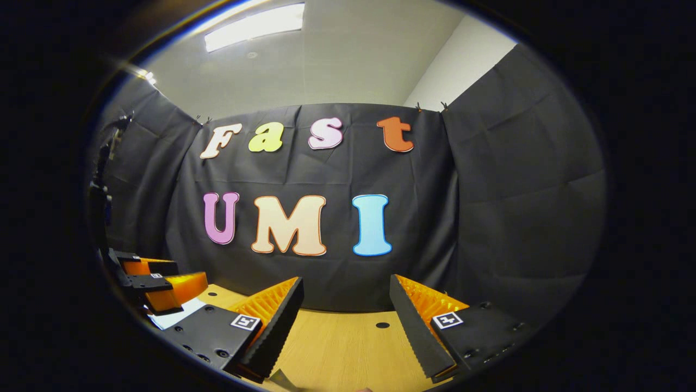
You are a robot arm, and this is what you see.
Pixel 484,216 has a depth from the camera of 65.0 cm.
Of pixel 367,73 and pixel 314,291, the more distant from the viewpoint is pixel 367,73.
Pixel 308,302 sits 66.9 cm from the camera.
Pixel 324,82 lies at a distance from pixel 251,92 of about 121.0 cm.
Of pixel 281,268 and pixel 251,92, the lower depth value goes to pixel 281,268.
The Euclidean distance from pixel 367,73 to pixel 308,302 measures 277.6 cm.
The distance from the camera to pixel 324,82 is 195.1 cm.
